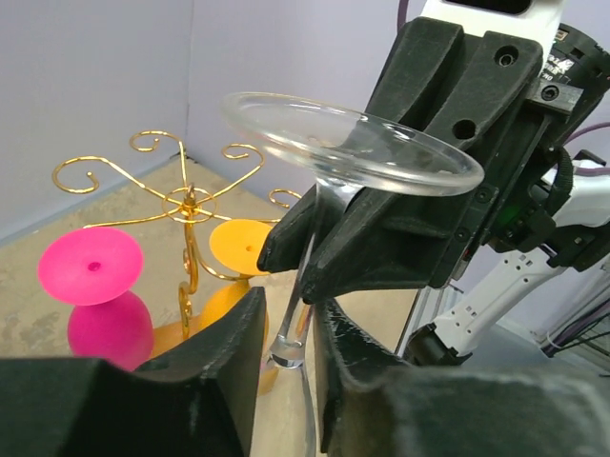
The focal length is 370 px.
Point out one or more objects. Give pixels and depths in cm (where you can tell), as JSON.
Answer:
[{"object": "stem", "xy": [294, 319], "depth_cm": 12.4}, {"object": "gold wire rack", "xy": [191, 203]}, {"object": "orange glass", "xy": [238, 250]}, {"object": "upside-down pink glass", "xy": [96, 286]}]

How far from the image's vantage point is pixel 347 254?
106 mm

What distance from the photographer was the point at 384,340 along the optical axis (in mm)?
729

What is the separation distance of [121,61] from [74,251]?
0.59 m

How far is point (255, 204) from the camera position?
0.94 metres

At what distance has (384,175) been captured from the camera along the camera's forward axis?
8.2 centimetres

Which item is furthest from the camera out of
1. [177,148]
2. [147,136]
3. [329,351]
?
[177,148]

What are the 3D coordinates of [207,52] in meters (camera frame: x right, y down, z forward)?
(-0.242, -0.422, 0.868)

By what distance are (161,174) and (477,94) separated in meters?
0.91

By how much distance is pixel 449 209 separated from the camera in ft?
0.49

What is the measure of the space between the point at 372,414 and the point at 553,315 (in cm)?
94.1

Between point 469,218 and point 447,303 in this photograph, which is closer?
point 469,218

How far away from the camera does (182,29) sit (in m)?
0.83

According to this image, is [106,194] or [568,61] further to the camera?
[106,194]

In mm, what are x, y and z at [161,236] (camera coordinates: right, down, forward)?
(-311, 10, 777)

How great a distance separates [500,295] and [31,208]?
841mm

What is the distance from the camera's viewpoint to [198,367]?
71mm

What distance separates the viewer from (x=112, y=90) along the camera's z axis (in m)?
0.75
